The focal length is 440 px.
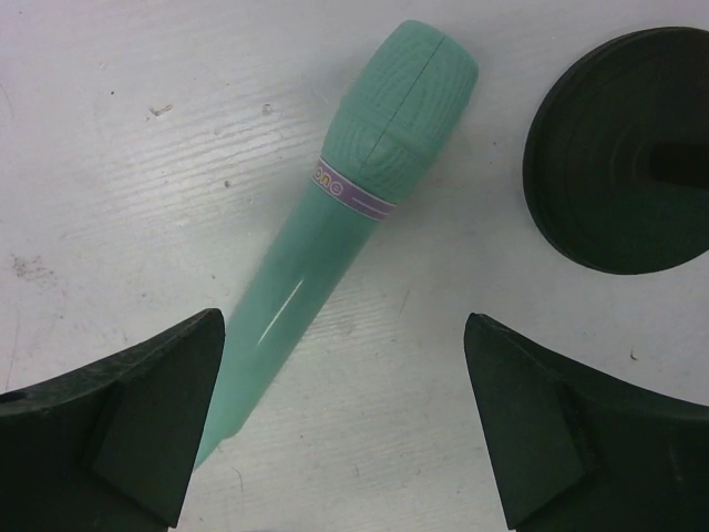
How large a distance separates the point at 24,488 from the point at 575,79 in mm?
219

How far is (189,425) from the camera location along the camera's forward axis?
117 millimetres

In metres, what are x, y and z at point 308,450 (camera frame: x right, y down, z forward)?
(-0.025, 0.106, 0.247)

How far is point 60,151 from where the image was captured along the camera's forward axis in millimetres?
195

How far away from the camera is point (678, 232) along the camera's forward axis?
205 millimetres

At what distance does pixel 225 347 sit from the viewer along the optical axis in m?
0.20

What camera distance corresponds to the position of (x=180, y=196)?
8.01 inches

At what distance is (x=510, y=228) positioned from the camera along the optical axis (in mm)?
214

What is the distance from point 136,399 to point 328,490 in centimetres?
20.2

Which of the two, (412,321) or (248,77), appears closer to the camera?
(248,77)

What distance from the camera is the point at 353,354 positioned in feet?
0.76

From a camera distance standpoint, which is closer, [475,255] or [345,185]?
[345,185]

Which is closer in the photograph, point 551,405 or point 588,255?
point 551,405

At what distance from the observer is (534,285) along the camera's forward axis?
223mm

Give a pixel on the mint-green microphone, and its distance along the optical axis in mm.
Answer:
(299, 288), 185 mm

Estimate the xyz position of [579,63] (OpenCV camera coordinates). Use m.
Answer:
(0.099, -0.087, 0.188)

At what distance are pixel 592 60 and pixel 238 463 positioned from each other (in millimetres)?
269

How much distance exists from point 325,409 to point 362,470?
4.7 centimetres
